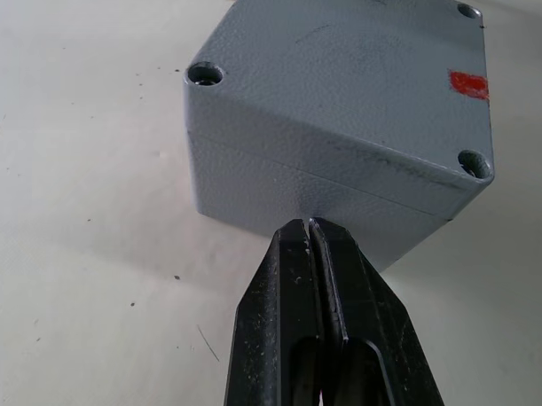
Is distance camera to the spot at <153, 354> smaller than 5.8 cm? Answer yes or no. no
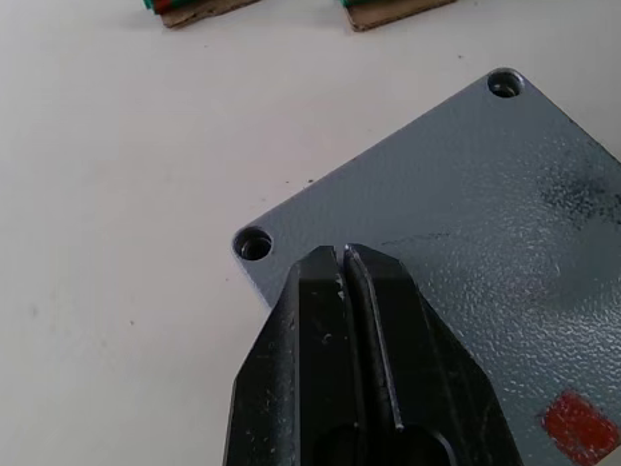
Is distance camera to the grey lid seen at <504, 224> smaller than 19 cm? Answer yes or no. yes
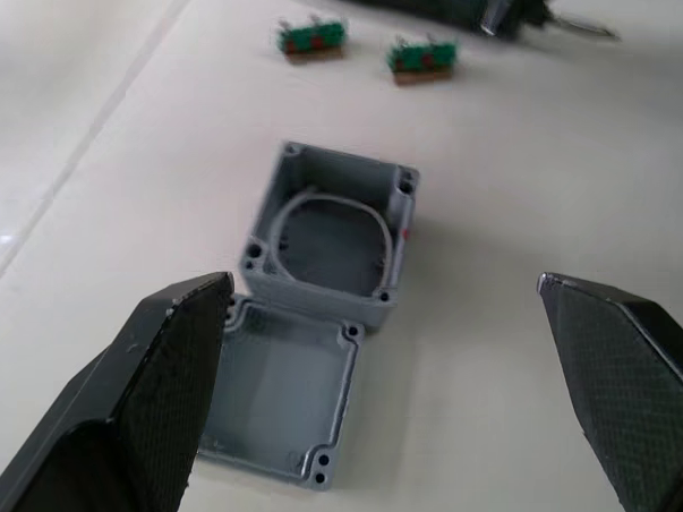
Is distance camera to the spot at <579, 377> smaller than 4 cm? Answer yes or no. no
